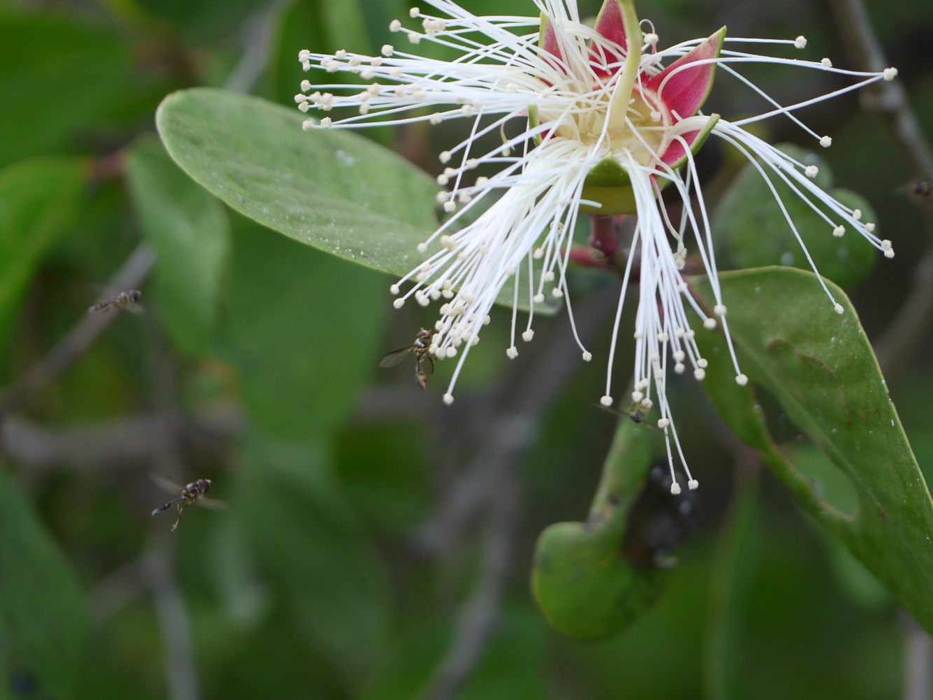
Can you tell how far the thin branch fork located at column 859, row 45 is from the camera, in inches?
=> Estimated at 8in.
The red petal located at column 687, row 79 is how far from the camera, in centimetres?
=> It's 19cm away.
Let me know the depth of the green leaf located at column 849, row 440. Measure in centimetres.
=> It's 17cm away.
